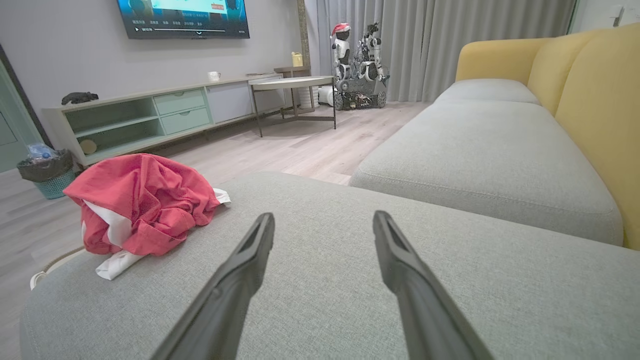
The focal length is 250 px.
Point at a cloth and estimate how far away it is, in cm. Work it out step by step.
Position in the image: (145, 198)
Edge pixels: (125, 155), (170, 249)
Span in pixels = √((170 − 125)² + (249 − 155)²) = 104 px
Physical span ≈ 15.3 cm
Depth = focal length × physical span / span in pixels = 250 × 15.3 / 104 = 36.8 cm
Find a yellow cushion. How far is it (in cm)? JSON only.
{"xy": [558, 51], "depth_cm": 125.6}
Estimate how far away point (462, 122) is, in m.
0.860
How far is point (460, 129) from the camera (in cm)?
77.3
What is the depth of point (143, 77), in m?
1.986
